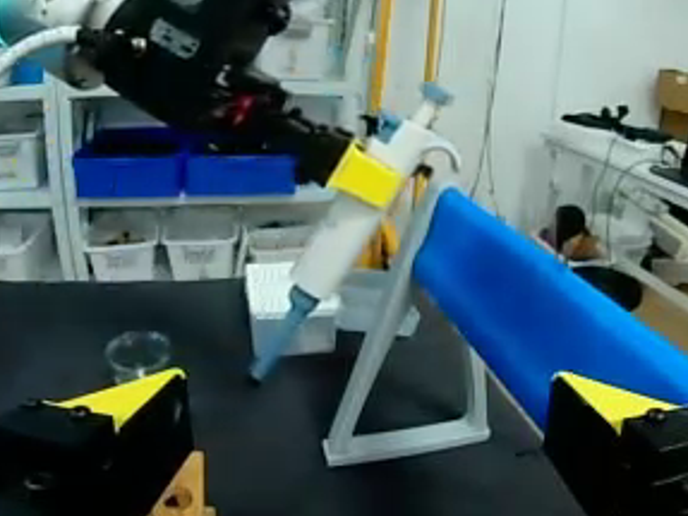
Which one is less deep in the scene, point <190, 330> or the pipette @ <327, 243>?
(1) the pipette @ <327, 243>
(2) point <190, 330>
1

Which one is less deep in the scene, point <233, 56> or point <475, 157>?
(1) point <233, 56>
(2) point <475, 157>
1

From this vantage point, how far off is point <614, 85>?
(1) 2.5 feet
(2) 8.7 feet
(3) 4.6 feet
2

distance point <614, 85> and the pipette @ <327, 243>
(1) 10.0 feet
(2) 37.3 feet
(3) 19.3 feet
1

For this image, determine the depth of point <461, 114>.
(1) 4.1 feet
(2) 8.2 feet
2

Tell me the distance between the camera and point <564, 37>.
(1) 8.1 feet
(2) 1.9 feet
(3) 5.0 feet
(4) 3.1 feet
1

Distance of point <590, 44> from camera < 6.1 feet?
(1) No
(2) Yes
1

Distance between point <475, 157> and point <233, 56> please
(1) 8.2 feet
(2) 16.4 feet
1

